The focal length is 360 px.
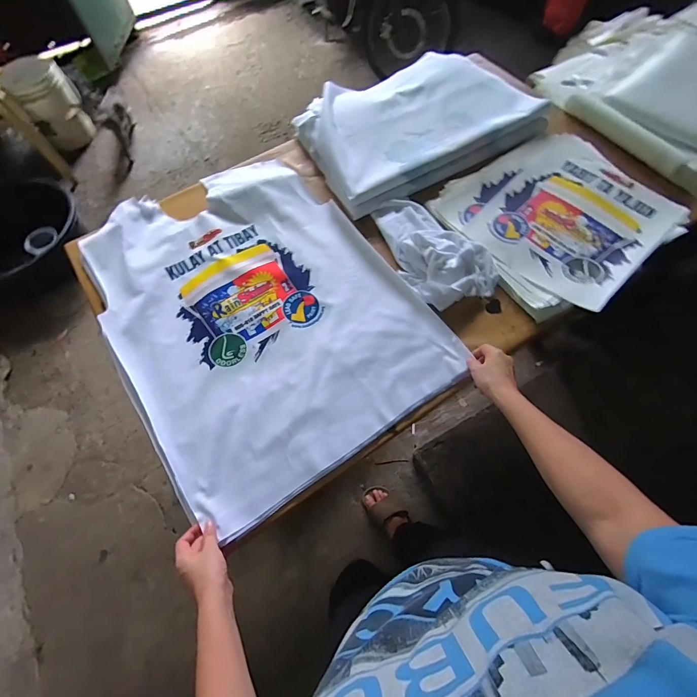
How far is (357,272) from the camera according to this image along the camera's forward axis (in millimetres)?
747

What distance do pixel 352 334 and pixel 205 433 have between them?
1.052ft

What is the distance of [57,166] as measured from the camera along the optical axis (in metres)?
1.90

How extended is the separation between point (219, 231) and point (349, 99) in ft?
1.56

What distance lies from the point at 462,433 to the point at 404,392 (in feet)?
2.19

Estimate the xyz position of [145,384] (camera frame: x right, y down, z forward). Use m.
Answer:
(-0.371, 0.065, 0.659)

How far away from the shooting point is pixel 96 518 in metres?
1.30

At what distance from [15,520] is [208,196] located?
1383 mm

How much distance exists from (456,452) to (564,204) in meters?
0.76

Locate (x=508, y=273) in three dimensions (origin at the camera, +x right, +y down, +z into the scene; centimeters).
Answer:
(32.1, -15.1, 72.5)

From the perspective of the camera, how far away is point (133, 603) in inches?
48.18

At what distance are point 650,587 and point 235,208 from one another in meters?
0.88

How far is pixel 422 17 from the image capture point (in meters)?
1.96

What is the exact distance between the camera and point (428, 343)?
686 mm

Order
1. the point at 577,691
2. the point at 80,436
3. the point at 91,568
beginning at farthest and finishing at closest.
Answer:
the point at 80,436, the point at 91,568, the point at 577,691

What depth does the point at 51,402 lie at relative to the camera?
1.51 meters

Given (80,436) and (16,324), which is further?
(16,324)

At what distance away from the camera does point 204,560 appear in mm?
506

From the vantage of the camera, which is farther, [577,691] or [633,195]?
[633,195]

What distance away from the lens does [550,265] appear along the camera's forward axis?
2.396 feet

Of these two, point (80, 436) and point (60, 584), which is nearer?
point (60, 584)

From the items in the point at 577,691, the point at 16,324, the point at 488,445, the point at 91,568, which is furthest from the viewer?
the point at 16,324

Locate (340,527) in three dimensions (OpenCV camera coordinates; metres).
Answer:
(-0.027, 0.605, 1.222)
